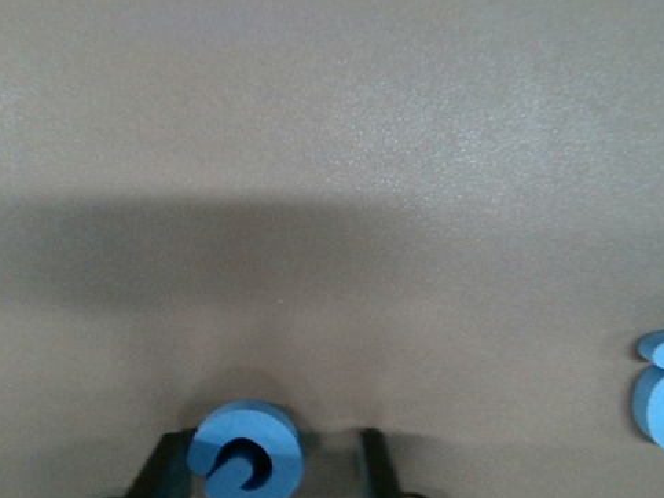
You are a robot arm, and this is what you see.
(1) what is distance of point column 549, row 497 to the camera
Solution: 15.2 cm
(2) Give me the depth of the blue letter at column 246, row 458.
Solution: 14.2 cm
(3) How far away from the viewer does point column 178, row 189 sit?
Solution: 14.4 cm
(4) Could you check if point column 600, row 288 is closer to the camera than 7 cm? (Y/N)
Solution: N
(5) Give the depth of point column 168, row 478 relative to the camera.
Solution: 13.0 cm
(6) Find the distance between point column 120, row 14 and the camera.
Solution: 14.0 cm
